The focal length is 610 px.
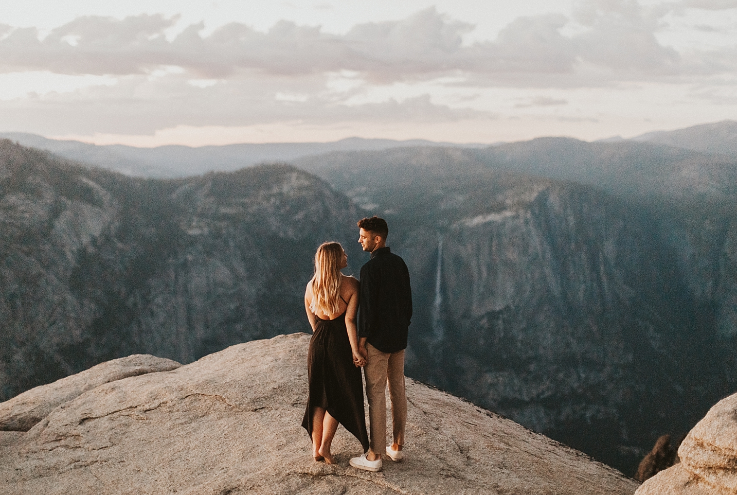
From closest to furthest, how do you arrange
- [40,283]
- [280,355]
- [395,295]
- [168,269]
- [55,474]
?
[395,295] → [55,474] → [280,355] → [40,283] → [168,269]

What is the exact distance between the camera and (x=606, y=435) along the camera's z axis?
257 feet

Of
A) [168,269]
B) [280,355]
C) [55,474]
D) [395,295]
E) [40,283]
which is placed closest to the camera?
[395,295]

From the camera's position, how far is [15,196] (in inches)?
2524

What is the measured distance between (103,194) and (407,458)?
74.0 meters

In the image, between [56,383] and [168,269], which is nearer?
[56,383]

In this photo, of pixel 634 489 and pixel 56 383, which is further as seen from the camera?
pixel 56 383

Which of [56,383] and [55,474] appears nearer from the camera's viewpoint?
[55,474]

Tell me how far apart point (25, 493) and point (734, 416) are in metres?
9.20

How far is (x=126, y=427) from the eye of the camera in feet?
31.8

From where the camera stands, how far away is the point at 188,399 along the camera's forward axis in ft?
33.3

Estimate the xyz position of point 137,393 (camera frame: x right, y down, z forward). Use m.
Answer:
(-4.10, 2.59, 10.76)

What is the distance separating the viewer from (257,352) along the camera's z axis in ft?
40.5

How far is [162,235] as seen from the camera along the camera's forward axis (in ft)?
256

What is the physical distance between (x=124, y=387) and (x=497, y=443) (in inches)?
268

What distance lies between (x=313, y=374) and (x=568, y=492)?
3.73 m

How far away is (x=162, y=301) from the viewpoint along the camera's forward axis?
73.1 meters

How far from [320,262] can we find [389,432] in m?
3.64

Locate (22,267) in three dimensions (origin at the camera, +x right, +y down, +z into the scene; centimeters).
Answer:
(-3468, 199, 6066)

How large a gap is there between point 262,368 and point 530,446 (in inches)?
190

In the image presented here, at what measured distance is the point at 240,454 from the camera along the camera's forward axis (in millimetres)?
8332

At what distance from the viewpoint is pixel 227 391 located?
33.1 ft

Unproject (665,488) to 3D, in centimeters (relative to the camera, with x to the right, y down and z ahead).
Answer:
(364, 295, 749)
